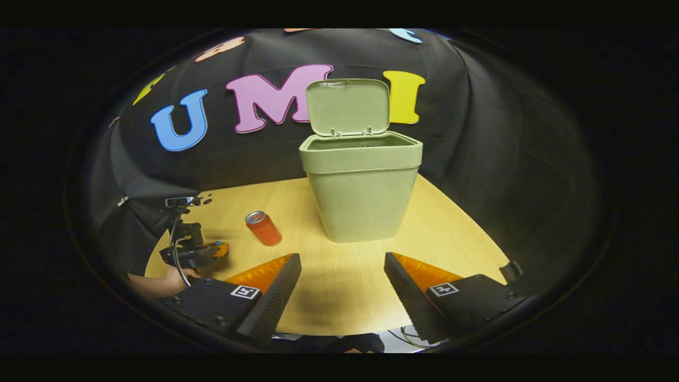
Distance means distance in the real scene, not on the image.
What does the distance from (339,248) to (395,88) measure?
635 millimetres

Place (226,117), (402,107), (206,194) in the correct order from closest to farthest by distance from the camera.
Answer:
(226,117) → (402,107) → (206,194)

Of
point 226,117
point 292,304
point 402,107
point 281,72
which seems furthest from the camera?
point 402,107

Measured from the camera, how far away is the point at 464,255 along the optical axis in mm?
324

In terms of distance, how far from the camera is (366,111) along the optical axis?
0.38 m

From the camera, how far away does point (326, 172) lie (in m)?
0.27

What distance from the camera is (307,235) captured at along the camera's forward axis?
1.511ft

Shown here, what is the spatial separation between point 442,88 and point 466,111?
199mm

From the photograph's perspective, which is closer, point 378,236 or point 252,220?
point 252,220

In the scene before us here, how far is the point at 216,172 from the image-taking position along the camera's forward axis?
0.65 metres

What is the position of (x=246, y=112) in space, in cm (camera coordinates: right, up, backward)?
(-32.8, 33.2, -45.8)

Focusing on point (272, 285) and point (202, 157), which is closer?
point (272, 285)

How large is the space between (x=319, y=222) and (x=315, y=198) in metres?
0.20

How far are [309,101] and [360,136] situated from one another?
17.0 cm

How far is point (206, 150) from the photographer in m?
0.53

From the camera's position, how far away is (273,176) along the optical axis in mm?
749

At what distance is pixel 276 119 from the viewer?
51.1 centimetres

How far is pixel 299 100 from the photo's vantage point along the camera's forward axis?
471 millimetres

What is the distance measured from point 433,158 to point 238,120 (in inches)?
36.22

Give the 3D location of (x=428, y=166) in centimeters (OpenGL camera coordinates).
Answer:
(48.3, 18.0, -81.6)

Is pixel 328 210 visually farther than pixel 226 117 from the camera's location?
No

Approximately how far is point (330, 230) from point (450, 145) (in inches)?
31.10

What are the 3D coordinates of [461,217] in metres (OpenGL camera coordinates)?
(0.408, -0.084, -0.454)
